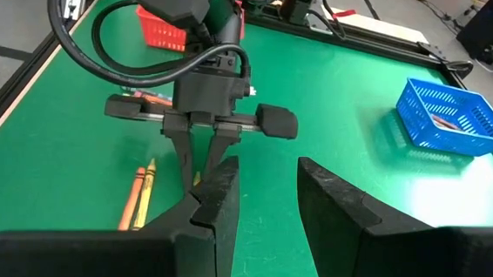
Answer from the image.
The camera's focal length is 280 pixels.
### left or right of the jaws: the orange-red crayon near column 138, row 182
left

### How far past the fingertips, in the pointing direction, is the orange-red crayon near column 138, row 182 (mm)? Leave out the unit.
149

